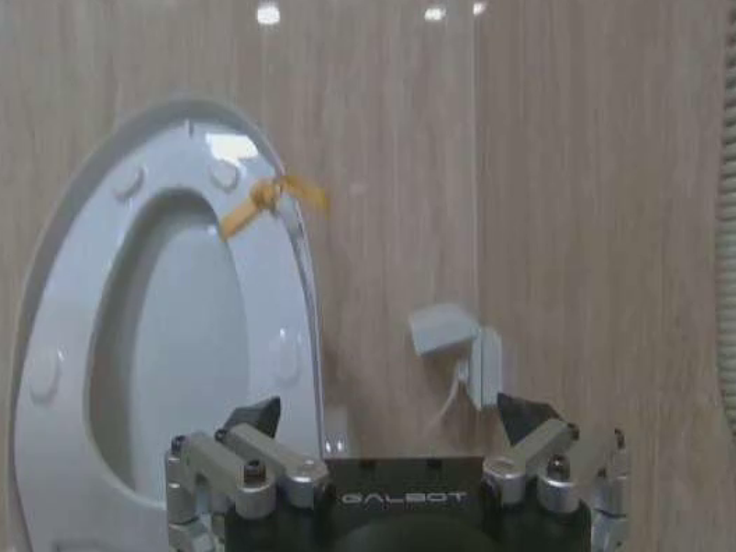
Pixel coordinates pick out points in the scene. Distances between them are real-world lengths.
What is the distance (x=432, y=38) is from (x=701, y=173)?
0.626 m

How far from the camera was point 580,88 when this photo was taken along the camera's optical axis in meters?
0.499

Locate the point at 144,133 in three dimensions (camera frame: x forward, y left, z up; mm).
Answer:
(622, 305, 146)

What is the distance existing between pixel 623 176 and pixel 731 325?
0.187 meters

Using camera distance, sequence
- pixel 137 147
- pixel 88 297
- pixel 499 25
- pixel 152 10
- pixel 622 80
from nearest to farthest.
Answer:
pixel 622 80
pixel 88 297
pixel 137 147
pixel 499 25
pixel 152 10

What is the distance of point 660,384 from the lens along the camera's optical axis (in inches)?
14.96

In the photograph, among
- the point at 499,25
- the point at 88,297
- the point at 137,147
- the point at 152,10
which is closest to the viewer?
the point at 88,297

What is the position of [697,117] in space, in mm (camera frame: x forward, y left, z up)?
(335, -248, 89)

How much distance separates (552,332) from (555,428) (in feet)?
1.467

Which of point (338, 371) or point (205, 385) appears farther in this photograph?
point (338, 371)

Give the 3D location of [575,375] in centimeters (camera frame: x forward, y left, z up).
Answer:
(52.4, -24.1, -8.7)

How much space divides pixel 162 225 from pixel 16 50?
53.6cm

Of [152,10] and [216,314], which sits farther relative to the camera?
[152,10]

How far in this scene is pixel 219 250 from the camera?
61.5cm

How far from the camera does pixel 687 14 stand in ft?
1.128

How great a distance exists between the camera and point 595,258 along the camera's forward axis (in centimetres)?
47.5

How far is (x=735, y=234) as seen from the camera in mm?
266

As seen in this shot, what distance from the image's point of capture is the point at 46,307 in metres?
0.565

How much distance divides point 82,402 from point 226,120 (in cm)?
32.0

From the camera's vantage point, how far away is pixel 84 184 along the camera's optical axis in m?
0.598

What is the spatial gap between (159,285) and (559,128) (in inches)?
21.23

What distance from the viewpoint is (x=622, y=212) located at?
428mm

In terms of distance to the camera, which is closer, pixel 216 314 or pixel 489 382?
pixel 216 314
